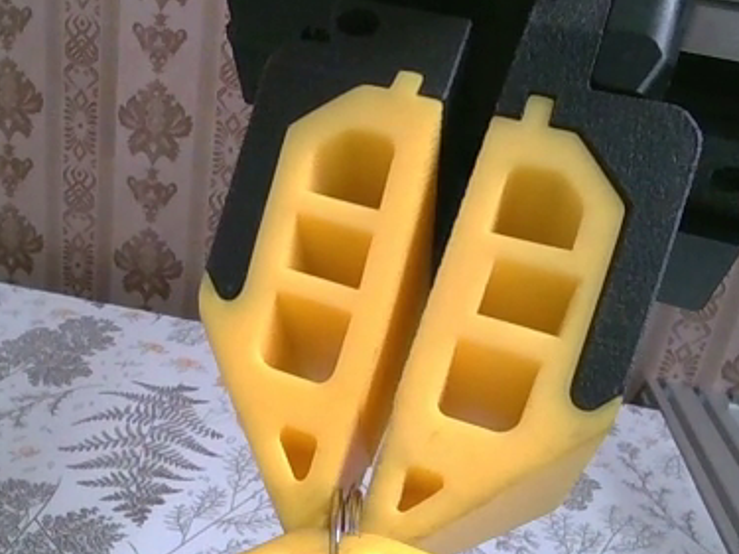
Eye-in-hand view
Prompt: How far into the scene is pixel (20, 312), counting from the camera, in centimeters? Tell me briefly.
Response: About 63.7 cm from the camera.

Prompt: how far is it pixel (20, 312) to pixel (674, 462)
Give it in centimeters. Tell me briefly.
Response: Straight line: 53.8 cm.

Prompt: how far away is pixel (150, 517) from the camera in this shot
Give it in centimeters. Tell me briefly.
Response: Looks like 42.8 cm.

